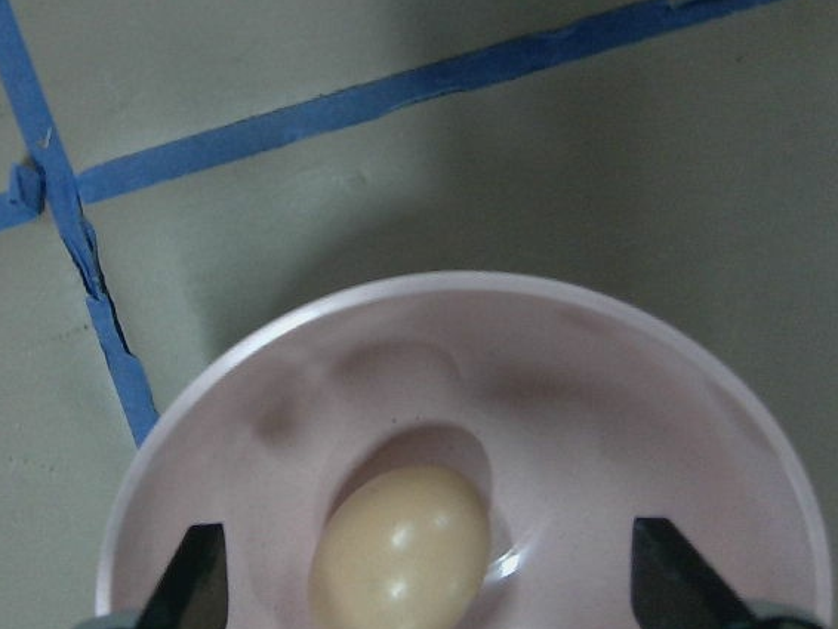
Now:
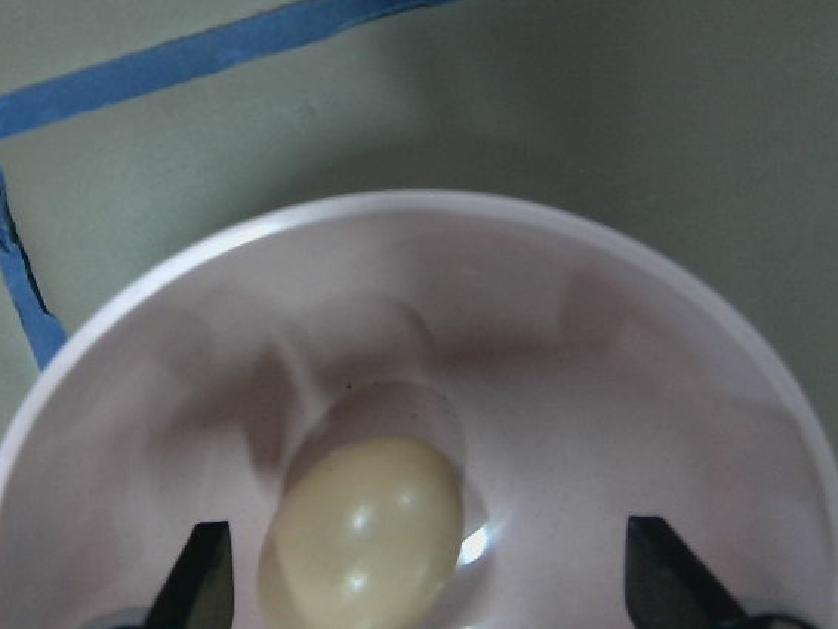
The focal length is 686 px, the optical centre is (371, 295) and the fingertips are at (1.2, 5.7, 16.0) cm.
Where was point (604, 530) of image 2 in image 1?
[621, 550]
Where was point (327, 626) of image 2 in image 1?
out of view
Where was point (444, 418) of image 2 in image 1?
[476, 450]
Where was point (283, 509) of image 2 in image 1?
[331, 528]
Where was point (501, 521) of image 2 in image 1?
[527, 542]
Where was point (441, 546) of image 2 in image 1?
[471, 561]
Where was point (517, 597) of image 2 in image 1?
[543, 609]
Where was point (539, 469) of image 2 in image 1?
[562, 496]
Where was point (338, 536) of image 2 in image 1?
[378, 551]
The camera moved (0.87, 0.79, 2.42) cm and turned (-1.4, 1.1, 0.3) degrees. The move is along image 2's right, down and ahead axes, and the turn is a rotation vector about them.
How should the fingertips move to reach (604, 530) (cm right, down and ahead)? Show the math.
Same point in image 1: (621, 550)
Lens distortion: small
With the camera's turn undone = (621, 550) rotated by (1.4, -1.1, -0.3) degrees = (605, 528)
Parallax in y = 528 − 530 = -2 px, too small to triangulate
Depth by eye ≈ 16.7 cm
Right of the camera = (x − centre x) × depth ÷ focal length = (604 − 371) × 16.7 ÷ 686 = 5.7 cm
Down from the camera = (y − centre y) × depth ÷ focal length = (530 − 295) × 16.7 ÷ 686 = 5.7 cm
Offset = (right, down, depth) − fingertips = (5.7, 5.7, 16.7) − (1.2, 5.7, 16.0) = (4.5, 0.0, 0.7) cm
Between the fingers? maybe
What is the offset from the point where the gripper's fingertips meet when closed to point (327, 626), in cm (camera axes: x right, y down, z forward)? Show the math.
Same point in image 1: out of view, so can't triangulate
Depth by eye ≈ 14.9 cm
Right of the camera = (x − centre x) × depth ÷ focal length = (327 − 371) × 14.9 ÷ 686 = -1.0 cm
Down from the camera = (y − centre y) × depth ÷ focal length = (626 − 295) × 14.9 ÷ 686 = 7.2 cm
Offset = (right, down, depth) − fingertips = (-1.0, 7.2, 14.9) − (1.2, 5.7, 16.0) = (-2.2, 1.5, -1.1) cm
Between the fingers? maybe
